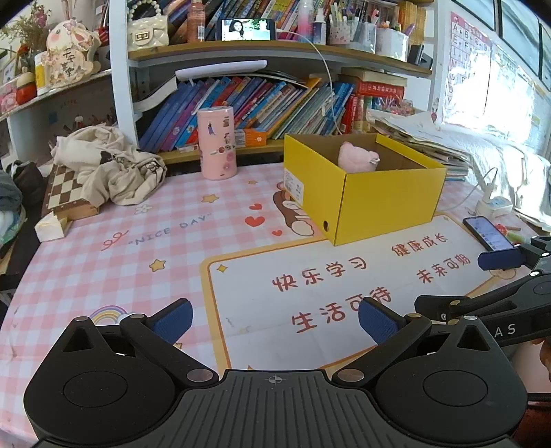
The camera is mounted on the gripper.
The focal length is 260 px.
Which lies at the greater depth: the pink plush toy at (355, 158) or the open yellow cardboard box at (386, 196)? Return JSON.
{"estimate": "pink plush toy"}
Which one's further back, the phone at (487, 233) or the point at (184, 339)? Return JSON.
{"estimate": "phone at (487, 233)"}
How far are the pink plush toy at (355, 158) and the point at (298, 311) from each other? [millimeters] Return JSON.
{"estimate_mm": 323}
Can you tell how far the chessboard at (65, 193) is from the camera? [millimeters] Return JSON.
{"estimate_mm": 412}
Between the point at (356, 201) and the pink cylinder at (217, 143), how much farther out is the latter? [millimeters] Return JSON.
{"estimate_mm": 176}
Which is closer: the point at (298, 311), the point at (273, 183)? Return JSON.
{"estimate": "point at (298, 311)"}
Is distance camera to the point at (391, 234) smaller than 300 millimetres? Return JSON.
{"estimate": false}
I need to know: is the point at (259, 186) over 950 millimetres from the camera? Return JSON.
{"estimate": false}
